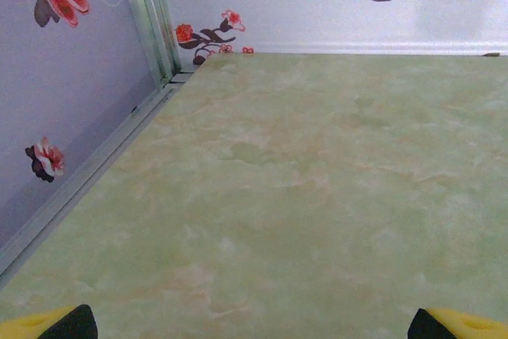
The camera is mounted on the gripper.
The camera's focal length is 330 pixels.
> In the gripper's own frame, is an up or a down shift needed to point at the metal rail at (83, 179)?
down
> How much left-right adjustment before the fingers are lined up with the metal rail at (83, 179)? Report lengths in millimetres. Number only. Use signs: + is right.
-162
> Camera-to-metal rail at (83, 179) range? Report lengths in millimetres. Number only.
308
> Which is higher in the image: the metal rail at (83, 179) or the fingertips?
the metal rail at (83, 179)
